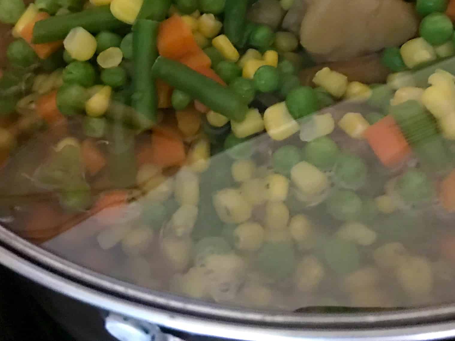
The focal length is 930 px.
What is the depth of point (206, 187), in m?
0.217
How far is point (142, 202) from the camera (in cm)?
21.6
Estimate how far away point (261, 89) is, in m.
0.224
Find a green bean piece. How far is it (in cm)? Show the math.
Pixel: (144, 70)
Edge pixels: (144, 19), (145, 127)
Apparent size = sqrt((145 - 144)^2 + (127 - 19)^2) = 108 px
Real size ≈ 2.7 cm
Distance = focal length * real size / apparent size = 930 * 2.7 / 108 = 23.2 cm
